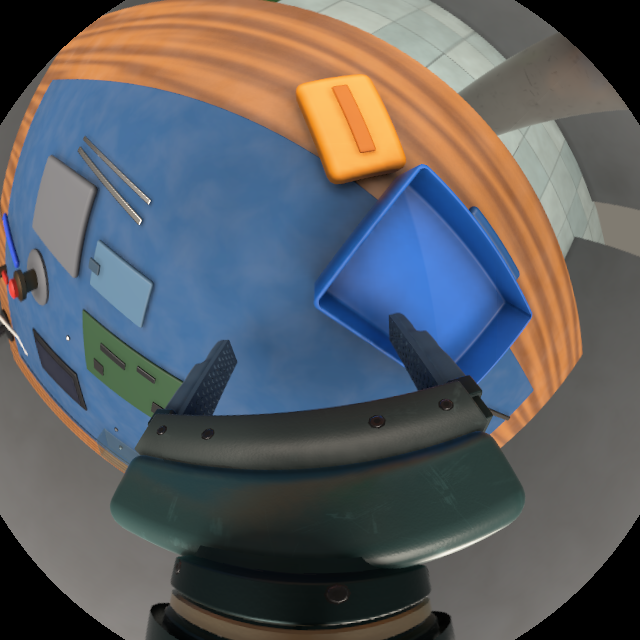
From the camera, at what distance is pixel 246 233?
0.17 meters

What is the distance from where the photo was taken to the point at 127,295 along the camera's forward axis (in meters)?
0.17

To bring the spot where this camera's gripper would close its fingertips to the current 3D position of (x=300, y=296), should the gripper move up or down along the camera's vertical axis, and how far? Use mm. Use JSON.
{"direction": "up", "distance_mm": 33}

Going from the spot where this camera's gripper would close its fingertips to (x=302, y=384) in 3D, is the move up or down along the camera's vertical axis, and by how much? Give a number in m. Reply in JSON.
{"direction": "down", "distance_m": 0.053}

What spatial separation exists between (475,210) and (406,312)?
106 millimetres

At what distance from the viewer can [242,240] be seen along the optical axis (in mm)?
167

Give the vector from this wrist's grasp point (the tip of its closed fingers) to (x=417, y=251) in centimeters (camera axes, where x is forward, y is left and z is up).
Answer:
(1.8, -8.9, 7.1)

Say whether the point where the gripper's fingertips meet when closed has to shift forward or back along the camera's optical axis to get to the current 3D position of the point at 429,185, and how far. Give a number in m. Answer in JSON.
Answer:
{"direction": "back", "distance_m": 0.027}

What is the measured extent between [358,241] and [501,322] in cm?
18.4

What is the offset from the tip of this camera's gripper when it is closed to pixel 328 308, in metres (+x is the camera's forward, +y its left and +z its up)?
(-0.001, -0.014, 0.021)

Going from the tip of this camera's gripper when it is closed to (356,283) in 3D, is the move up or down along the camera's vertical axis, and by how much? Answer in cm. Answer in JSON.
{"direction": "up", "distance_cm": 4.3}

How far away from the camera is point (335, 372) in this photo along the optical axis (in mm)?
220

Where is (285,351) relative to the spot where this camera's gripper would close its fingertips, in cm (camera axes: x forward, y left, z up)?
(5.7, 2.5, -1.6)

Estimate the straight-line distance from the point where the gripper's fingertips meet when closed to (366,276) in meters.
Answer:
0.07

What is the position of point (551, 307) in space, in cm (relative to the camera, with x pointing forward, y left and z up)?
(20.0, -33.0, 1.8)

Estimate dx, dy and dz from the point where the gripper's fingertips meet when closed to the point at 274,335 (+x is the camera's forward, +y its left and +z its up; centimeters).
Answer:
(5.0, 3.4, 0.0)

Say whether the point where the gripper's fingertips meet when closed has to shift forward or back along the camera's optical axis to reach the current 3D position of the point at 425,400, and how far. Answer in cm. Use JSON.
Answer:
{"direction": "back", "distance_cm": 9.4}

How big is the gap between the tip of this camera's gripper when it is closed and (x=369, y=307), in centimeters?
6.8

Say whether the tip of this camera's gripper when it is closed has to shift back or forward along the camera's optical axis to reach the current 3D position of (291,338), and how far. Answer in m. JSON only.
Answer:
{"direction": "forward", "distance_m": 0.052}

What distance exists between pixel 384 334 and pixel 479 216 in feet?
0.42
